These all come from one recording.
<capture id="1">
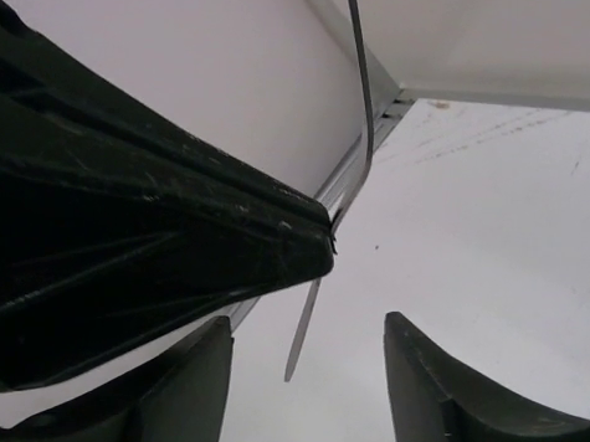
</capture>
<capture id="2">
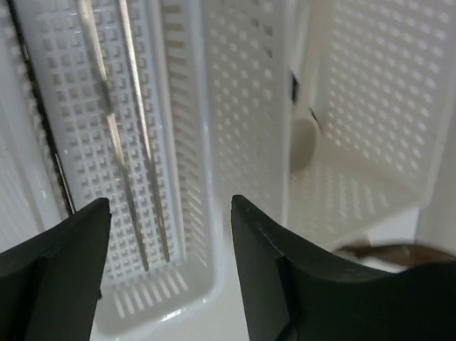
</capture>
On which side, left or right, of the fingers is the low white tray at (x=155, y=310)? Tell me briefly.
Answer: Left!
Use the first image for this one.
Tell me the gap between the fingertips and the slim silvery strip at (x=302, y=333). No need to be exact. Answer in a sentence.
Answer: The fingertips are 0.41 metres from the slim silvery strip at (x=302, y=333).
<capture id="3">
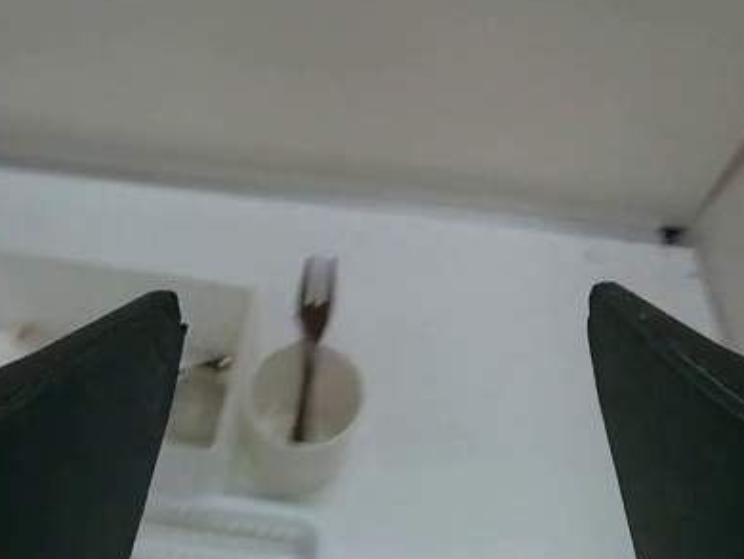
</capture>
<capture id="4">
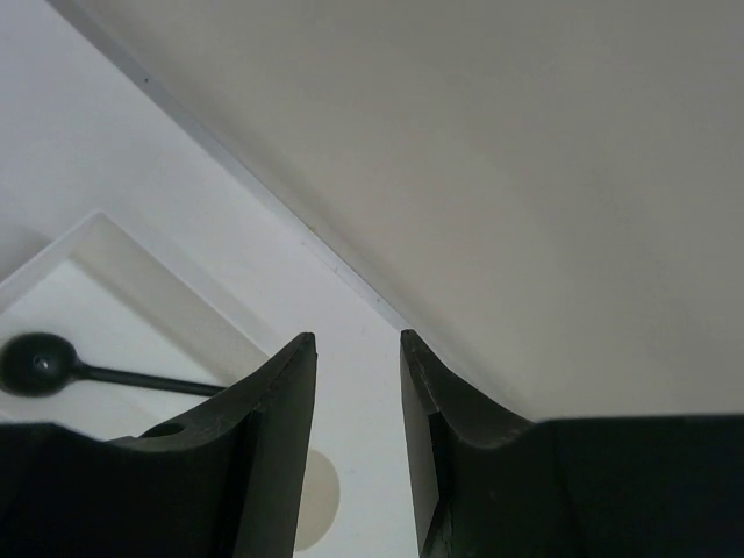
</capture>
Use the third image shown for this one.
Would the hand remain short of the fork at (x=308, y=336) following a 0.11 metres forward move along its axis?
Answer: yep
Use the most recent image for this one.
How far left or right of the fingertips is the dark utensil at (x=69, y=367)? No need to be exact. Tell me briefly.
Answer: Just about 0.21 metres left.
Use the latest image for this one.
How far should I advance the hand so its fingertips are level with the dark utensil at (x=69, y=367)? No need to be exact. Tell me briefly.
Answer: Something like 0.08 metres.
